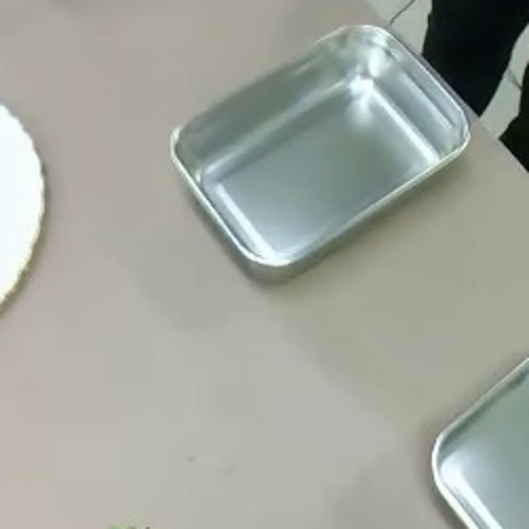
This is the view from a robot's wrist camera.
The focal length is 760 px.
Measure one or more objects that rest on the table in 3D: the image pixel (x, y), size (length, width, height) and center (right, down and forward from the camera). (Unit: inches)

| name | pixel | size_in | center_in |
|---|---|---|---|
| silver metal tray | [291, 163] | [7.4, 5.2, 1.7] | [1.7, -3.2, 21.1] |

